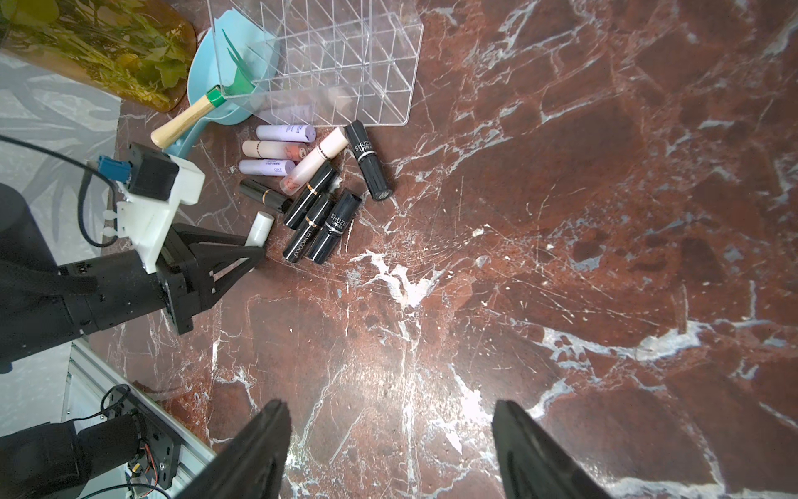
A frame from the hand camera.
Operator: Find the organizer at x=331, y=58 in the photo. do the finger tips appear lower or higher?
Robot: Lower
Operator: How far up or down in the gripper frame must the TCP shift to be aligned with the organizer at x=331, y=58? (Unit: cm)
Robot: Up by 12.7 centimeters
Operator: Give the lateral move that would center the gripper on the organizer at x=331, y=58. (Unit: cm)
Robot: Left by 6.6 centimeters
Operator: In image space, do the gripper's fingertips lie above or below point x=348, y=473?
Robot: Above
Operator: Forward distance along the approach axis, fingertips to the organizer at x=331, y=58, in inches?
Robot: Approx. 11.7 inches
